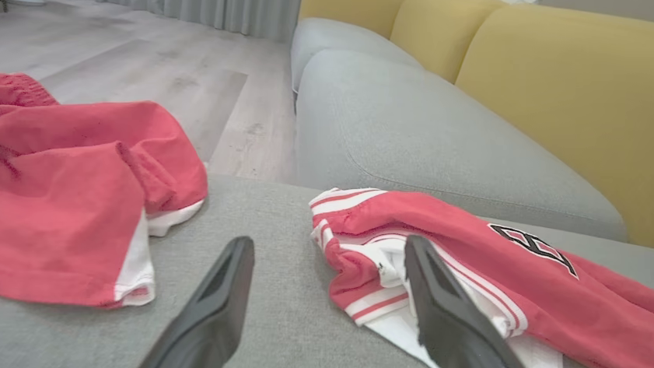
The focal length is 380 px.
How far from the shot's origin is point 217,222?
0.299 meters

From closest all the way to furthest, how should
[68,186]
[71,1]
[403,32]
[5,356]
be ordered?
[5,356] < [68,186] < [403,32] < [71,1]

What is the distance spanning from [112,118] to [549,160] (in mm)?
814

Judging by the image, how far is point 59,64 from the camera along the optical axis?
1.670m

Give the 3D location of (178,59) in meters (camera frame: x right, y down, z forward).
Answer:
(-0.838, -0.701, 2.203)

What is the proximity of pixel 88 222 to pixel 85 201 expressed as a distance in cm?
2.1

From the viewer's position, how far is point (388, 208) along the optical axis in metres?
0.270

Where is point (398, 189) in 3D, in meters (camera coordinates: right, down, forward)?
(0.109, 0.009, 0.578)

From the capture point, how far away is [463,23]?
163.8cm

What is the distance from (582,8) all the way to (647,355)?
1.612 meters

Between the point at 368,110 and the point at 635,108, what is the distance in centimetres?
54.2

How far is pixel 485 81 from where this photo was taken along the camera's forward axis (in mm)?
1370

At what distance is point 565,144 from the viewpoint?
0.923 metres

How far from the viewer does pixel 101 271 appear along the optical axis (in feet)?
0.677

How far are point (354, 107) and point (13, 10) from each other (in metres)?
2.654

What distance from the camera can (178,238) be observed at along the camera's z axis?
0.271 m

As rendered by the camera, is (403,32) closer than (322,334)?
No

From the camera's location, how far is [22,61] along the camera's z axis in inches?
62.93

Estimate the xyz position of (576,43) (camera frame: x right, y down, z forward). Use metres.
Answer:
(0.634, -0.355, 0.978)

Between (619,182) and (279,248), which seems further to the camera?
(619,182)

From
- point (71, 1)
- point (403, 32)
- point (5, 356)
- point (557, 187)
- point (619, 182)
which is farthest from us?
point (71, 1)

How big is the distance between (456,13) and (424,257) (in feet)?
6.166

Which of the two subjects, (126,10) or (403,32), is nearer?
(403,32)
